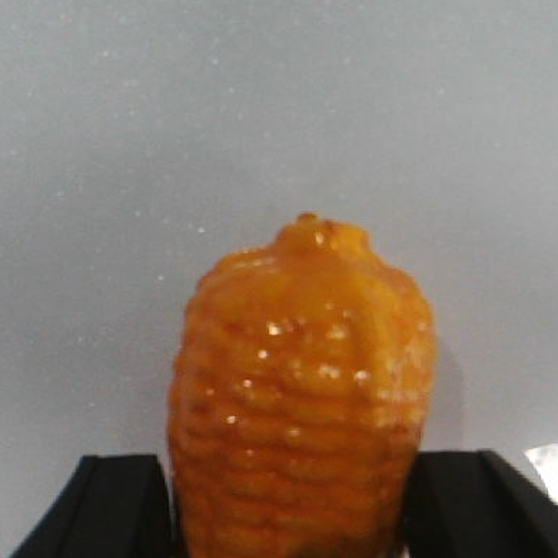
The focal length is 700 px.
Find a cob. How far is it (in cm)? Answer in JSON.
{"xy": [298, 377], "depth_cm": 9.7}
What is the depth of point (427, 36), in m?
0.140
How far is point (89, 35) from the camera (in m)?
0.148
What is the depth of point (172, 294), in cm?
15.3
